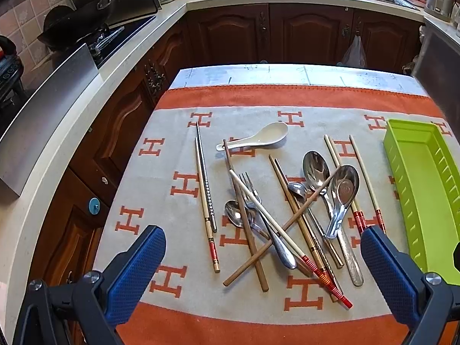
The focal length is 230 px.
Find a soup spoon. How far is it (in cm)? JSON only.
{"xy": [259, 137], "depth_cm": 39.9}
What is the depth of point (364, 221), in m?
0.30
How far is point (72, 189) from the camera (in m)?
0.34
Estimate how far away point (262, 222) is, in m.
0.31
